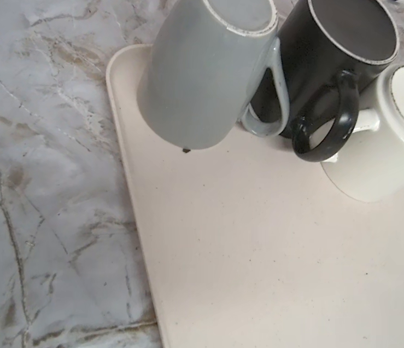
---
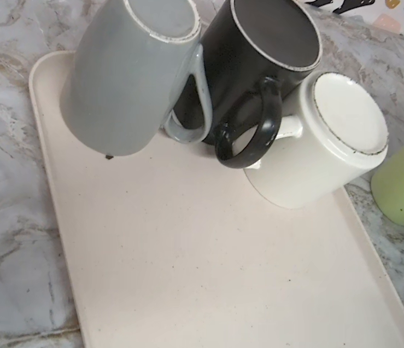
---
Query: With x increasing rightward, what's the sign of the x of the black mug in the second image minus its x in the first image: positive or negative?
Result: negative
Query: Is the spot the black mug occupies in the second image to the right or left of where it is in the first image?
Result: left
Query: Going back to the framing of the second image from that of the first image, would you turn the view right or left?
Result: right
